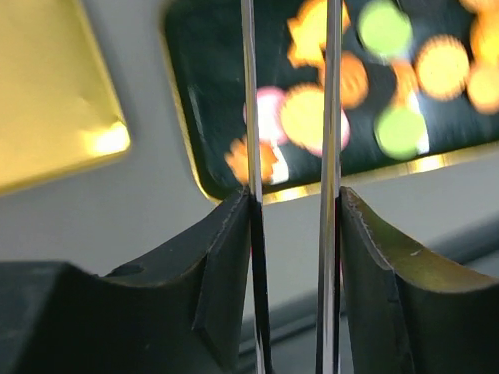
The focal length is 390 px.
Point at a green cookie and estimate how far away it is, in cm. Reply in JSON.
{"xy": [385, 26], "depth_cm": 32.7}
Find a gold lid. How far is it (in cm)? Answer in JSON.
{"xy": [27, 66], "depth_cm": 31.4}
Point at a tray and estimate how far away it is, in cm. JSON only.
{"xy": [182, 36], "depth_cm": 32.0}
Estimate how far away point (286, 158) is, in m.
0.35
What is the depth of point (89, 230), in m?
0.35
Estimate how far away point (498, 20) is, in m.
0.33
